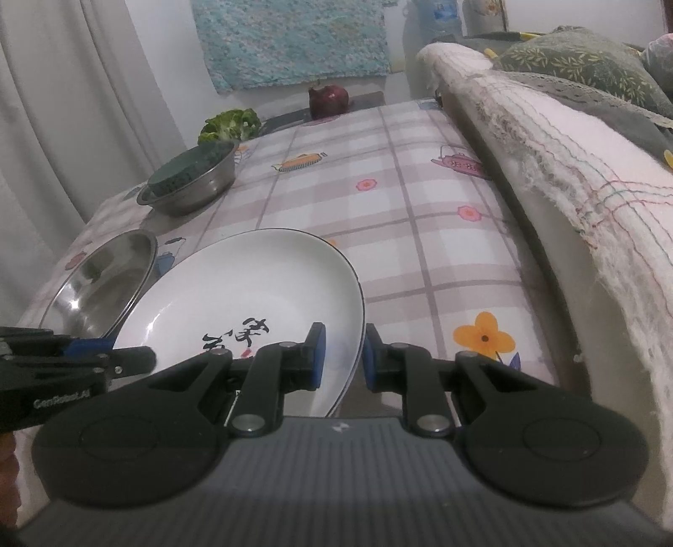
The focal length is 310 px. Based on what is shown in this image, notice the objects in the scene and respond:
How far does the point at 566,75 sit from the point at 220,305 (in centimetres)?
46.5

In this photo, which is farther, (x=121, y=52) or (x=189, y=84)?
(x=189, y=84)

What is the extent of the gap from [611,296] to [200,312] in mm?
244

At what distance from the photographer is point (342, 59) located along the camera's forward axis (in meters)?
1.744

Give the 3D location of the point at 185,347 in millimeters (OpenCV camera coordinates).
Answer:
(-101, 58, 180)

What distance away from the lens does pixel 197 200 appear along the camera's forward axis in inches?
14.57

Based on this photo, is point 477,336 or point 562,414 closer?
point 562,414

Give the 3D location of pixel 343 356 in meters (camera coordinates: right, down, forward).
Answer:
(0.001, 0.046, 0.143)

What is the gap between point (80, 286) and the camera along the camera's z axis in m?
0.287

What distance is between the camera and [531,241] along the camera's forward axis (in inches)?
8.68

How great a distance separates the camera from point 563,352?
0.144 m

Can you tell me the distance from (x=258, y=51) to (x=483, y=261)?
2145 mm

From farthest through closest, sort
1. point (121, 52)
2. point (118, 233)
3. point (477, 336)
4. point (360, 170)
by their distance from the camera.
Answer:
point (121, 52), point (118, 233), point (360, 170), point (477, 336)

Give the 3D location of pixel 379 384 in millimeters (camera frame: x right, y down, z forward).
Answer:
(12, 40, 93)

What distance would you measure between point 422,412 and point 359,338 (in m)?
0.077

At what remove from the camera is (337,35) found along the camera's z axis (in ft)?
5.372

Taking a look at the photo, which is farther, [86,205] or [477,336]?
[86,205]

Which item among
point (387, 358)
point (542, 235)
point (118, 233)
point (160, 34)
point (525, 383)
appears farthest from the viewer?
point (160, 34)

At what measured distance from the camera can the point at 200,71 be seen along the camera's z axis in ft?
5.763

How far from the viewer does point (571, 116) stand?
0.739 feet

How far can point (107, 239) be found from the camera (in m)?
0.433

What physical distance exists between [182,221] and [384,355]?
0.363m

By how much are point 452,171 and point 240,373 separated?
11.13 inches
